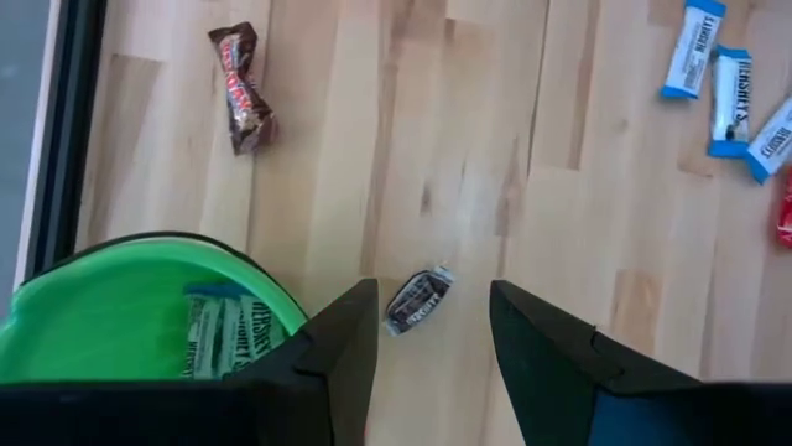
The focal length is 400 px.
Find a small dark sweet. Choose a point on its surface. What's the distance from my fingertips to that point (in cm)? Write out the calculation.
Where the fingertips would meet: pixel (436, 296), depth ≈ 11.0 cm
Small dark sweet: pixel (251, 117), depth ≈ 30.2 cm
Ahead = object depth - fingertip depth = 30.2 - 11.0 = 19.2 cm
Right of the fingertips ≈ -12.2 cm
Down from the fingertips ≈ -10.2 cm
Distance = √(ahead² + right² + down²) = √(19.2² + (-12.2)² + (-10.2)²) = 24.9 cm
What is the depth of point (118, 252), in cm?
19.1
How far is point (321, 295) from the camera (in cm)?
32.9
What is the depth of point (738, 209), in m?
0.349
